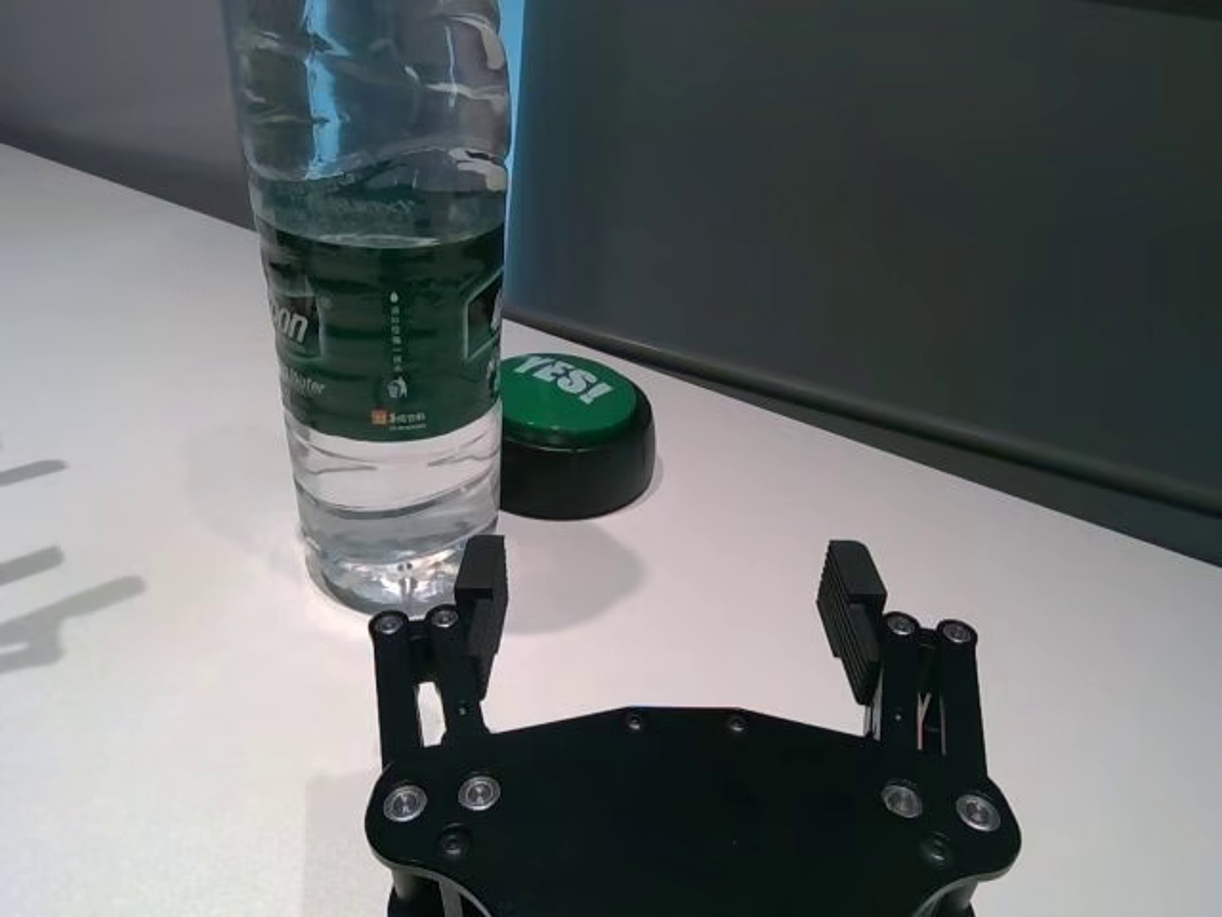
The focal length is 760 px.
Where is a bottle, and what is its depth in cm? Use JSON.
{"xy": [371, 100], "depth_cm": 15.3}
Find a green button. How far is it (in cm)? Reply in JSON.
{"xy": [566, 402], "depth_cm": 29.4}
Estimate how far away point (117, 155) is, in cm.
61.6
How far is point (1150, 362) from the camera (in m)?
0.629
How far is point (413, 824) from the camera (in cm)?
9.8
